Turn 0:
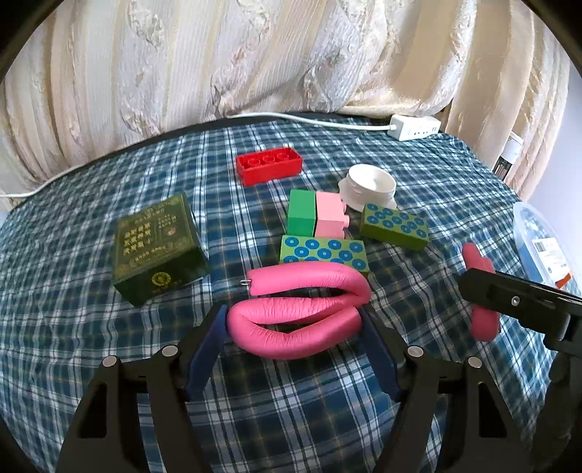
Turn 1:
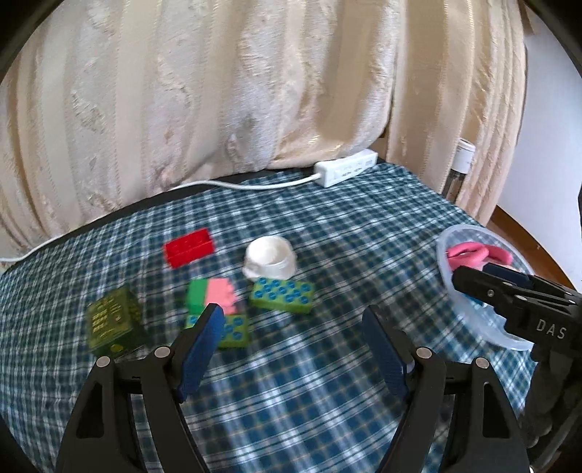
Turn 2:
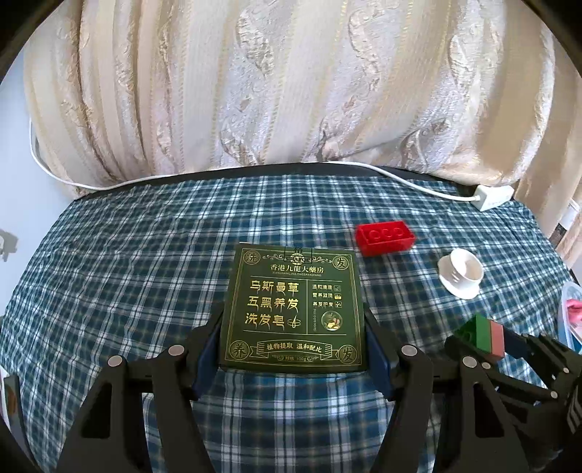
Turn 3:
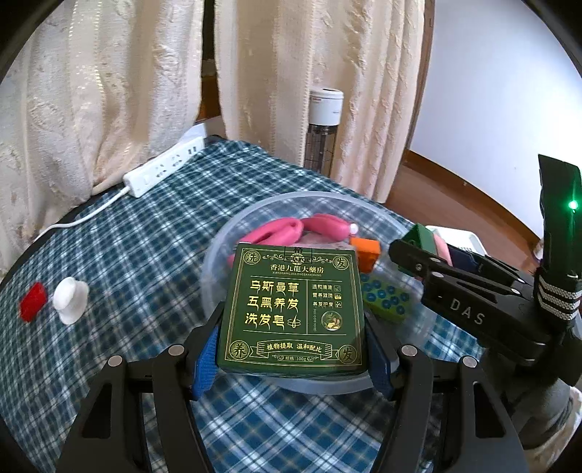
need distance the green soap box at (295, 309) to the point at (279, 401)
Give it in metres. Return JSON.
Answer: {"answer_m": 0.105}
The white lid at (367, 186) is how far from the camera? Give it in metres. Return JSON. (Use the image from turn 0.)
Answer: {"answer_m": 0.199}
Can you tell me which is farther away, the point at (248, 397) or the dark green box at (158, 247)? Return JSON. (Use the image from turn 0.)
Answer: {"answer": "dark green box at (158, 247)"}
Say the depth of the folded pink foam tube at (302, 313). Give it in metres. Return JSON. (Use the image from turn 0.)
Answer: {"answer_m": 0.115}
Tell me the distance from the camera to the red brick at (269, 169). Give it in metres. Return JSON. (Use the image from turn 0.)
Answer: {"answer_m": 0.213}
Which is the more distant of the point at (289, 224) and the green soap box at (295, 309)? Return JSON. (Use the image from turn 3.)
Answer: {"answer": "point at (289, 224)"}
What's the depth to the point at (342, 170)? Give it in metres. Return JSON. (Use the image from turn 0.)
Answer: {"answer_m": 0.248}
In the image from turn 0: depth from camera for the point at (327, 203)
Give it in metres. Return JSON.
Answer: {"answer_m": 0.159}
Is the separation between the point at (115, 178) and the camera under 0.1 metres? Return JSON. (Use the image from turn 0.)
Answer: {"answer": false}
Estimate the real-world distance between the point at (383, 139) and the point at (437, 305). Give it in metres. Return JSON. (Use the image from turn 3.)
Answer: {"answer_m": 1.178}
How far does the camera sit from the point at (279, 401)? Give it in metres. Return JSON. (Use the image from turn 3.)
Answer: {"answer_m": 0.146}
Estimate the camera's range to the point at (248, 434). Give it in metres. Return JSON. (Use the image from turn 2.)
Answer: {"answer_m": 0.115}
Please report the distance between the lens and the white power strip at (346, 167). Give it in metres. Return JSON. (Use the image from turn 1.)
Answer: {"answer_m": 0.423}
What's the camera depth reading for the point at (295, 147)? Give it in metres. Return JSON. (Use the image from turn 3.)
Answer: {"answer_m": 0.532}
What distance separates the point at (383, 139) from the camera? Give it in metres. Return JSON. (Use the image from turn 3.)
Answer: {"answer_m": 1.025}
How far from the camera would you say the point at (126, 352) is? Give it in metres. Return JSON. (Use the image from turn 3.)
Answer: {"answer_m": 0.156}
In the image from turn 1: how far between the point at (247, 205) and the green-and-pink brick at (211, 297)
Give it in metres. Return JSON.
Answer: {"answer_m": 0.205}
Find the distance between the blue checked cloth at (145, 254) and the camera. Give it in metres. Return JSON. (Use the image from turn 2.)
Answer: {"answer_m": 0.238}
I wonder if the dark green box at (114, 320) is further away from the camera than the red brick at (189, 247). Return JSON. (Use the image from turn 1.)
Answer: {"answer": false}
